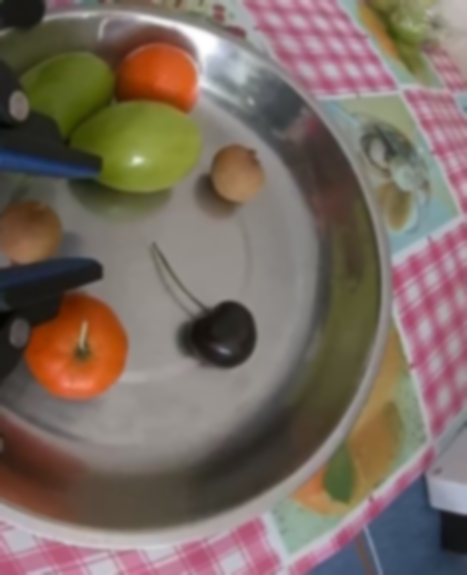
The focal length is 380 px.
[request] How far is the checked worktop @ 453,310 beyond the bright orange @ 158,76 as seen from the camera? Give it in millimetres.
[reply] about 104 millimetres
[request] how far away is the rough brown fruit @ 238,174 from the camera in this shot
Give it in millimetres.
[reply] about 166 millimetres
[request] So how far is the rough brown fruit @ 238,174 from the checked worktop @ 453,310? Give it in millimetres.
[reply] about 192 millimetres
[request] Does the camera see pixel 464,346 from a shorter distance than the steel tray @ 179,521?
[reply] no
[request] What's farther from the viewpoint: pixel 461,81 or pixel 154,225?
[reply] pixel 461,81
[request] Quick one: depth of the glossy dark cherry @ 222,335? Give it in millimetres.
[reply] about 149 millimetres
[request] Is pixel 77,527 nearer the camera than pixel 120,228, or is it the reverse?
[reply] pixel 77,527
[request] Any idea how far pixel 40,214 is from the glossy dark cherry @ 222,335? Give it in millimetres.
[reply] about 83 millimetres
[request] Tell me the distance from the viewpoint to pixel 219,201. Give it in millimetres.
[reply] about 182 millimetres
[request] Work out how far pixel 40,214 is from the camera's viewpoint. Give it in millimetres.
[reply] about 123 millimetres
